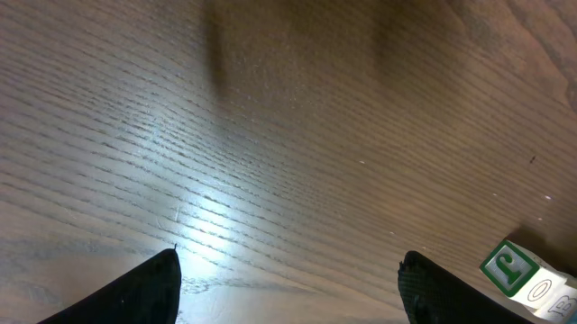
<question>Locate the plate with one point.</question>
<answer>I don't see a plate.</answer>
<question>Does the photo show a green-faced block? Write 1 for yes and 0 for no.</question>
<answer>1</answer>
